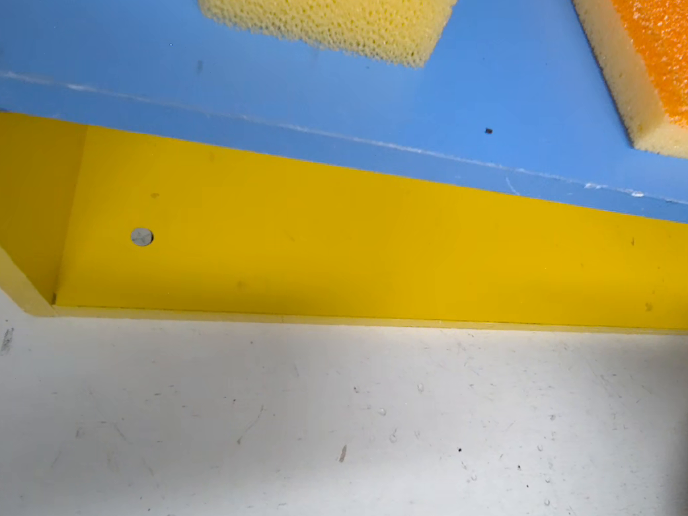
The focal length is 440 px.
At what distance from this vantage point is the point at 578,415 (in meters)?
0.267

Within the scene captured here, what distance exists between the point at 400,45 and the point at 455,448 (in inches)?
7.72

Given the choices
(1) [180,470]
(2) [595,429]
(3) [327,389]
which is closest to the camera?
(1) [180,470]

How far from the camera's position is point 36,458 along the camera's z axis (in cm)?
20.2

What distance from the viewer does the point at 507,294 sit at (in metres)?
0.282

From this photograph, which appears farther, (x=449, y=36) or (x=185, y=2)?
(x=449, y=36)

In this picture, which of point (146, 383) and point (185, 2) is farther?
point (146, 383)

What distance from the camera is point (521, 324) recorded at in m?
0.276

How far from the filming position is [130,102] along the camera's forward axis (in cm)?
11.9

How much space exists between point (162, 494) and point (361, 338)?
0.388ft

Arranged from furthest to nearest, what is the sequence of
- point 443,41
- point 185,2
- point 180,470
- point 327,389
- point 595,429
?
point 595,429
point 327,389
point 180,470
point 443,41
point 185,2

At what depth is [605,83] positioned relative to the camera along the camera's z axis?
0.174 m

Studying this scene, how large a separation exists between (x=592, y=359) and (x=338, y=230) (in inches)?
7.73

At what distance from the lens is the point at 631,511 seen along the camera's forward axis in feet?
0.808

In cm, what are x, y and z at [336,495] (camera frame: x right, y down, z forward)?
(-0.3, 11.2, 21.8)

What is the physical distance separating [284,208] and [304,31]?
0.456 ft

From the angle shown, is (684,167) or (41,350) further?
(41,350)

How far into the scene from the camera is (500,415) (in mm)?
255

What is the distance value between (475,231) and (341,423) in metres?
0.149

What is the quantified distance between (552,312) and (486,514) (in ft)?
0.426

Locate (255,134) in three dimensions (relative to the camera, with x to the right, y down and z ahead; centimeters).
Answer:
(-2.2, -3.0, 12.7)

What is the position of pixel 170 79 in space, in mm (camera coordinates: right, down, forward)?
(-41, -40, 122)

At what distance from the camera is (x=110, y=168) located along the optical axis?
0.833 ft
